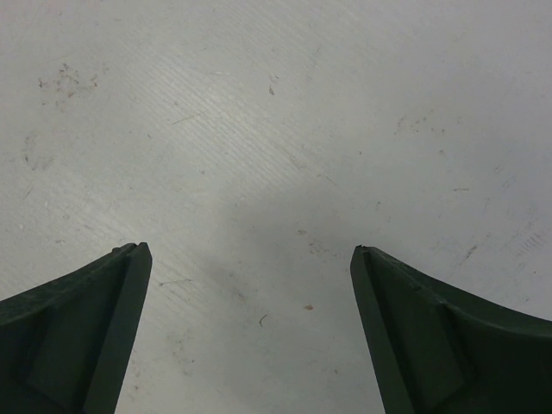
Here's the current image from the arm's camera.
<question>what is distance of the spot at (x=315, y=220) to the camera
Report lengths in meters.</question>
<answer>Roughly 0.227 meters.</answer>
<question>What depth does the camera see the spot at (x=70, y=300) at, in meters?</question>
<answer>Approximately 0.085 meters.</answer>
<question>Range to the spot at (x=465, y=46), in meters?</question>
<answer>That's 0.224 meters.</answer>
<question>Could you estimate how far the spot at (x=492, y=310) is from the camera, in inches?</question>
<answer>I'd say 3.3 inches.</answer>
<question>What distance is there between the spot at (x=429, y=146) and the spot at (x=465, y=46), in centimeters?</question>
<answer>The distance is about 6.2 centimeters.</answer>
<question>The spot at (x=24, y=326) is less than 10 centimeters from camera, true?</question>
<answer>yes</answer>
